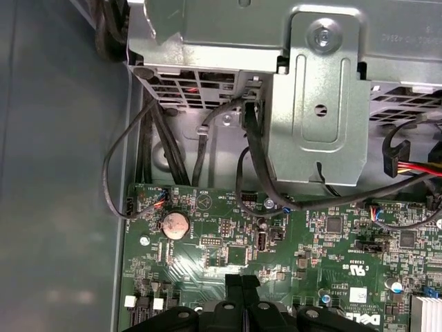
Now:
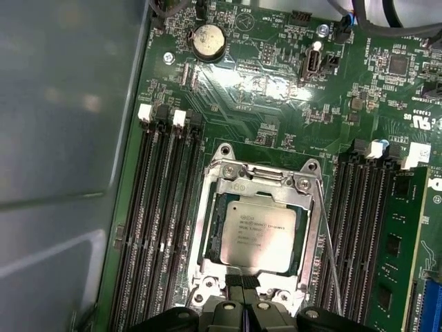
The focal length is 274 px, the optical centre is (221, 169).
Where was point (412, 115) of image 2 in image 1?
[349, 265]
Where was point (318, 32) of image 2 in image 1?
[265, 204]
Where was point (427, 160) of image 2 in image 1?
[365, 301]
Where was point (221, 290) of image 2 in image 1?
out of view
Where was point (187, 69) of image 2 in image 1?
[161, 247]
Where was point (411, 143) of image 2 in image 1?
[351, 288]
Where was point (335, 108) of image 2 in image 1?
[285, 267]
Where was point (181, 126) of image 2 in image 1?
[161, 309]
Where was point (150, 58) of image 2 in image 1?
[129, 241]
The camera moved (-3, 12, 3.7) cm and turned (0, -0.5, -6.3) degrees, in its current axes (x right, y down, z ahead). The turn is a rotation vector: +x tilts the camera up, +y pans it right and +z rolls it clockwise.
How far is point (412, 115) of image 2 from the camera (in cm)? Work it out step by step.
Same point in image 1: (349, 265)
Lens distortion: small
With the camera's turn undone = (349, 265) rotated by (0, 0.5, 6.3) degrees = (341, 279)
Shift in y = 279 - 115 = 164 px
Pixels from centre = 279 - 169 = 110 px
Depth = (focal length × move down - pixels from centre × move ahead) / shift = (274 × 12 - 110 × 3.7) / 164 = (3288 - 407) / 164 = 2881 / 164 = 17.6 cm
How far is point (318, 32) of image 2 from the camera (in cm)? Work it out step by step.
Same point in image 1: (265, 204)
Lens distortion: small
With the camera's turn undone = (265, 204) rotated by (0, 0.5, 6.3) degrees = (263, 209)
Shift in y = 209 - 32 = 177 px
Pixels from centre = 209 - 169 = 40 px
Depth = (focal length × move down - pixels from centre × move ahead) / shift = (274 × 12 - 40 × 3.7) / 177 = (3288 - 148) / 177 = 3140 / 177 = 17.7 cm
